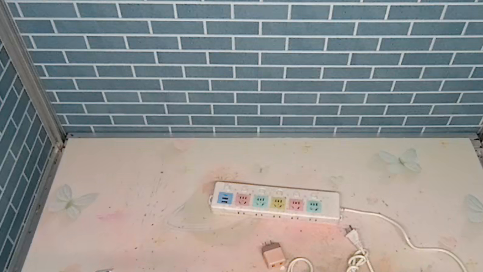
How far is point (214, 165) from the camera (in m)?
1.177
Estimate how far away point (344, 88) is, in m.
1.155
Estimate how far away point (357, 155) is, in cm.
120.7
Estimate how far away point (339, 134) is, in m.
1.274
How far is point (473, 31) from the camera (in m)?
1.031
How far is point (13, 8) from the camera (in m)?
0.982
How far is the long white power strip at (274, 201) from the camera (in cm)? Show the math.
Edge pixels: (209, 196), (340, 206)
True size ≈ 31.0 cm
Size in pixels = sqrt((340 - 209)^2 + (206 - 196)^2) = 131 px
Focal length ≈ 450 px
Depth = focal length * true size / size in pixels = 450 * 31.0 / 131 = 106.5 cm
